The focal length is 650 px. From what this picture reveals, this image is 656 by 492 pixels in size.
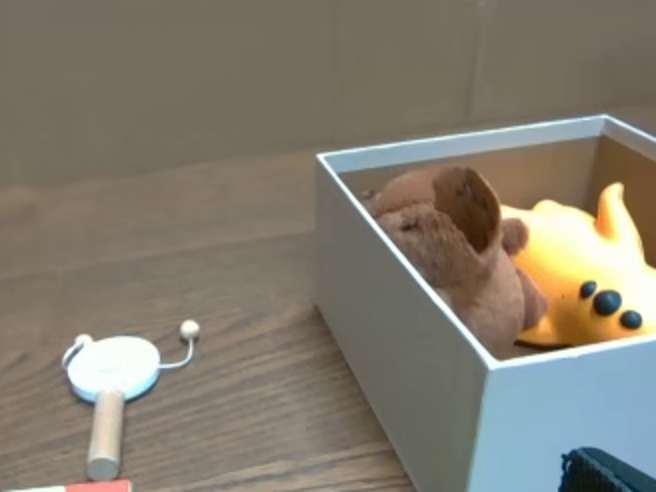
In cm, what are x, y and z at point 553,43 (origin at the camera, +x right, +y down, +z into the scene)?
(21.9, -20.1, 67.1)

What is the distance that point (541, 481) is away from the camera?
258 millimetres

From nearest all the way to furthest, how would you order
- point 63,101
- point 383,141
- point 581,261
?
1. point 581,261
2. point 63,101
3. point 383,141

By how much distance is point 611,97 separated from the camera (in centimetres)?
72.7

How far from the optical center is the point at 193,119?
1.910 ft

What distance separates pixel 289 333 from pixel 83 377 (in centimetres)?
12.3

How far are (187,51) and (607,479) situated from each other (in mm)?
527

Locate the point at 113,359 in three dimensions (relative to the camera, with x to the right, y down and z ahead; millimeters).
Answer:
(-122, 64, 354)

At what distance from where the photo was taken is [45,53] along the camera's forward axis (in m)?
0.510

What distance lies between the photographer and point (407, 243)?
0.308 m

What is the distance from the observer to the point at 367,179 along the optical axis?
1.248ft

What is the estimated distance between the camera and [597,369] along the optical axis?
231 millimetres

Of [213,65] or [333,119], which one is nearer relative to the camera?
[213,65]

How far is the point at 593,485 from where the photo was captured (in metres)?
0.092

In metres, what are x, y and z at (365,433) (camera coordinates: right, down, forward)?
(0.017, 0.093, 0.329)

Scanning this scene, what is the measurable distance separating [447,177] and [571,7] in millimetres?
433

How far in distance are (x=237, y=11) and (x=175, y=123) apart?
11.2cm

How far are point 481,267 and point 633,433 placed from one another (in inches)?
3.67

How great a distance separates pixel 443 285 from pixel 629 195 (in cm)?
16.1

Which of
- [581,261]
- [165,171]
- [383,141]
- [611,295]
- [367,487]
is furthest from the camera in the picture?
[383,141]

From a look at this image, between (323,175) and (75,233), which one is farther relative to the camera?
(75,233)

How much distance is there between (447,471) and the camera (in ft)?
0.852
